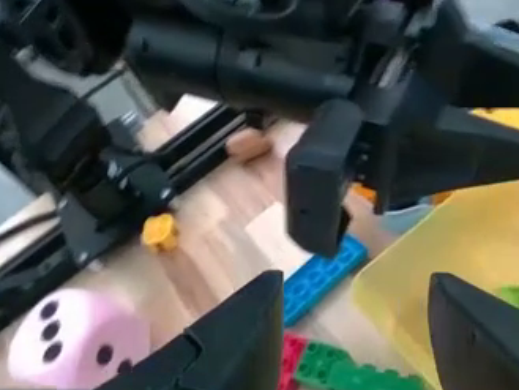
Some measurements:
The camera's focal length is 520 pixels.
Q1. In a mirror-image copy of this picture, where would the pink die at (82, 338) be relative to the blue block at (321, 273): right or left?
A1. right

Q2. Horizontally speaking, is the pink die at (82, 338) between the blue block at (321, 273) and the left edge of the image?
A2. yes

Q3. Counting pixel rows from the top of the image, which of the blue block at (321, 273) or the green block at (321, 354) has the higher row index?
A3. the green block

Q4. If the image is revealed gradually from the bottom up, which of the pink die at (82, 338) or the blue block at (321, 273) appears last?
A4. the blue block

